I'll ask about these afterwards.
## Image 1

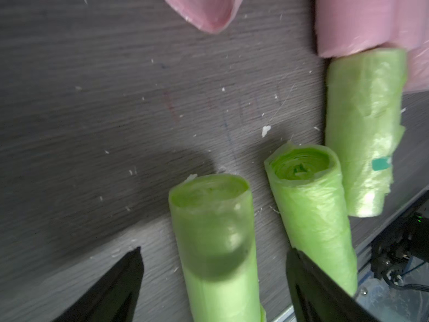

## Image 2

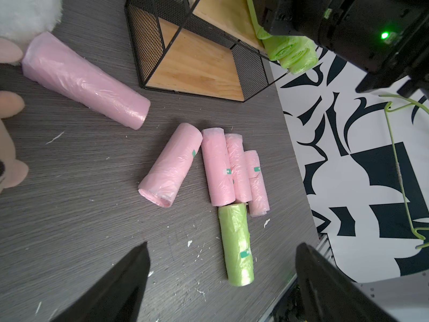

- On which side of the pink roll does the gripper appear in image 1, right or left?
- Left
